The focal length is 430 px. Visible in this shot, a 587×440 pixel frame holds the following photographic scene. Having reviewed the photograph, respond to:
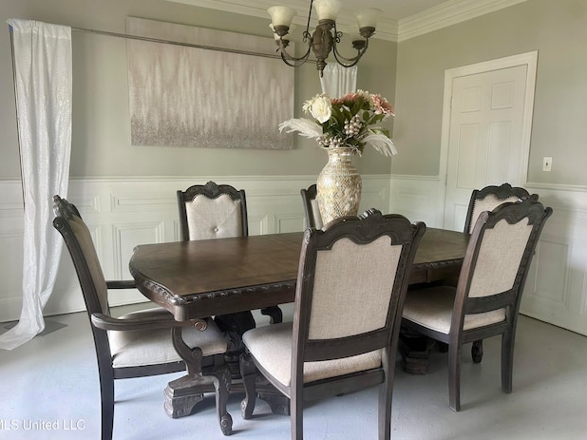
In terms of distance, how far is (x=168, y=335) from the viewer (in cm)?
184

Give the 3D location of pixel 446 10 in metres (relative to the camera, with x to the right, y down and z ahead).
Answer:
(1.38, -1.88, 3.88)

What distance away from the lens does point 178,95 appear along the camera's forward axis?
11.5 ft

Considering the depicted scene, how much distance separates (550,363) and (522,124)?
1786mm

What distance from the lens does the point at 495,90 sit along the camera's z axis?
140 inches

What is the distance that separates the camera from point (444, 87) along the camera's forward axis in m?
4.03

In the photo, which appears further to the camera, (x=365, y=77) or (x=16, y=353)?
(x=365, y=77)

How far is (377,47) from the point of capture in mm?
4389

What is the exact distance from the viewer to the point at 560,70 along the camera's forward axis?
311 cm

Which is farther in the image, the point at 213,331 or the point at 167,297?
the point at 213,331

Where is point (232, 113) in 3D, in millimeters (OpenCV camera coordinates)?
(-528, -917, 3740)

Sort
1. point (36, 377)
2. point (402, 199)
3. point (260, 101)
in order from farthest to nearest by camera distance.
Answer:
point (402, 199) > point (260, 101) > point (36, 377)

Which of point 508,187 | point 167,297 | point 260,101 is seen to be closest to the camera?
point 167,297

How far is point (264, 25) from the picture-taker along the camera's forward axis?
3841 mm

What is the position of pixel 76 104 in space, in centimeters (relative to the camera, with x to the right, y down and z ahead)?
(-161, -86, 322)

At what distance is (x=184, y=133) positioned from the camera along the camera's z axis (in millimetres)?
3576

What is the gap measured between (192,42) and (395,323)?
9.42 ft

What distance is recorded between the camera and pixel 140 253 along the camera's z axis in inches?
88.0

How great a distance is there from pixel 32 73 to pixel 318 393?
280 centimetres

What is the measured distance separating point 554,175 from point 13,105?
12.8ft

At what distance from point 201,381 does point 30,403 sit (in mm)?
864

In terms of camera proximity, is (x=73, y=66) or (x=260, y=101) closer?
(x=73, y=66)

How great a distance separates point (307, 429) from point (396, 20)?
3.91 m
